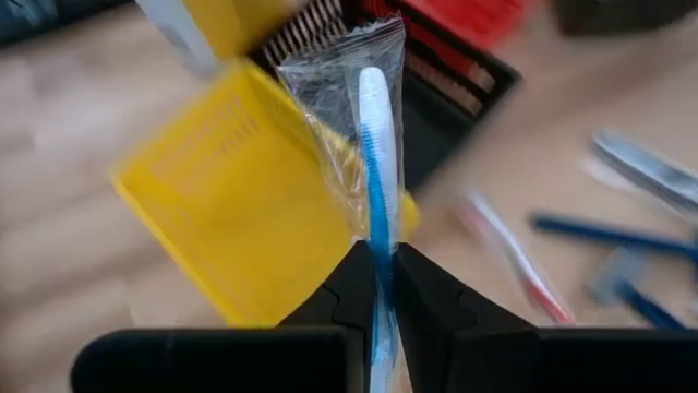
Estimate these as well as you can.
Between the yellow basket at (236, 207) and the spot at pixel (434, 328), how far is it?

8.5 inches

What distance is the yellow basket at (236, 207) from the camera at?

10.1 inches

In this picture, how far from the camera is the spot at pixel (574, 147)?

10.3 inches

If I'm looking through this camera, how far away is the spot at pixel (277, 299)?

9.2 inches

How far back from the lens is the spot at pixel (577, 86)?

10.8 inches

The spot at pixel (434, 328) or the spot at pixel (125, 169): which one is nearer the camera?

The spot at pixel (434, 328)

